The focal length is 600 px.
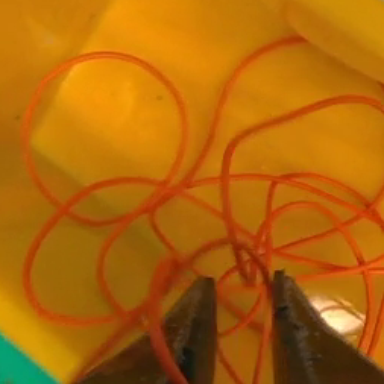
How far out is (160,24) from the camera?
0.690ft

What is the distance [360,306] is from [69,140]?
0.12 m

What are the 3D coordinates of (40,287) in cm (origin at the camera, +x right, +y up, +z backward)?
(-4.1, -2.6, -16.8)

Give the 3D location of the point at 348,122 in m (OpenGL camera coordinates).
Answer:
(0.052, 0.023, -0.195)

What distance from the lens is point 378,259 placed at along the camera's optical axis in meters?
0.20

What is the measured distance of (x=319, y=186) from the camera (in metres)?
0.20

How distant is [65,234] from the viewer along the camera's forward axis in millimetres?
198

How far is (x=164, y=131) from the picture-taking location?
21.7 cm

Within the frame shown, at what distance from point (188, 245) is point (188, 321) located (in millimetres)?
111

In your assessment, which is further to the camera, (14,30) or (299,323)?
(14,30)

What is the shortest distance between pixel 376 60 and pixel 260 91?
3.12 inches

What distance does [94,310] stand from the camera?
0.565ft

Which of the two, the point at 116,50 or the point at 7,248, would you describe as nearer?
the point at 7,248

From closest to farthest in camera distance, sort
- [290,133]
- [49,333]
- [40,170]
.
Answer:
[49,333]
[290,133]
[40,170]

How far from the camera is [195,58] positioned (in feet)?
0.68

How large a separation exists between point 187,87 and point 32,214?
0.07m

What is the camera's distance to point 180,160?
0.705ft
